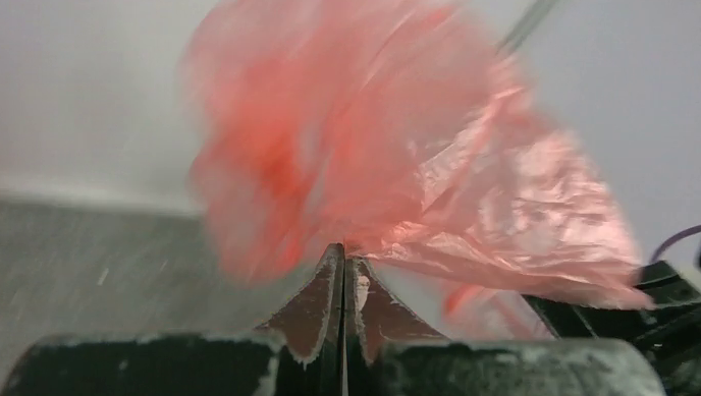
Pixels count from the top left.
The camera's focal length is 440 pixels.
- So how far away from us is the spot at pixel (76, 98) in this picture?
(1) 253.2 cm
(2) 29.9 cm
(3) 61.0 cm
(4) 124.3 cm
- 3
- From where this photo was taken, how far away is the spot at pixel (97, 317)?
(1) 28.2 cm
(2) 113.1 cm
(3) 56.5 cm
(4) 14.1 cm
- 3
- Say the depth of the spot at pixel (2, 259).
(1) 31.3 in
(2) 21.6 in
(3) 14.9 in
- 2
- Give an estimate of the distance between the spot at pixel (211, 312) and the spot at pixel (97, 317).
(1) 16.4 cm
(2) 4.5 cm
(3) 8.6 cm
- 1
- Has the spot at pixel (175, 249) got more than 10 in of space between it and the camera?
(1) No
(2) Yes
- 2
